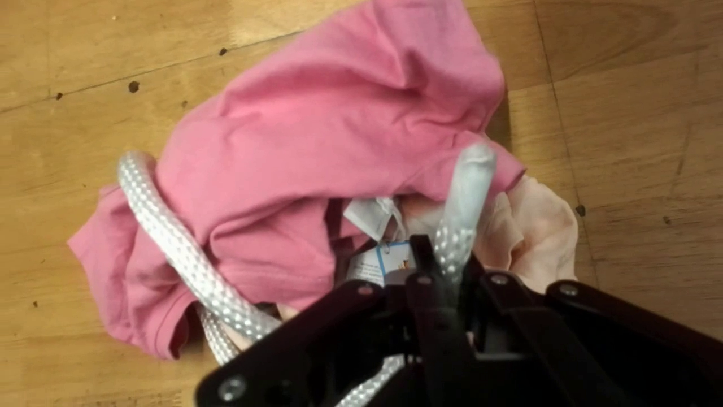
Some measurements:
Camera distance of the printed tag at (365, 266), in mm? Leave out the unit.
191

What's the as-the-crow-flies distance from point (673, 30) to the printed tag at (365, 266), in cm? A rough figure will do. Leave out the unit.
22

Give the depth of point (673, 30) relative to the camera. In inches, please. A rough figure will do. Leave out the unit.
9

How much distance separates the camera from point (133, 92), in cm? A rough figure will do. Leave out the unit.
32

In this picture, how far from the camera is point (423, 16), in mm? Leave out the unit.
151

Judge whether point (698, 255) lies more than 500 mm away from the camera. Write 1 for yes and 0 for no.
0

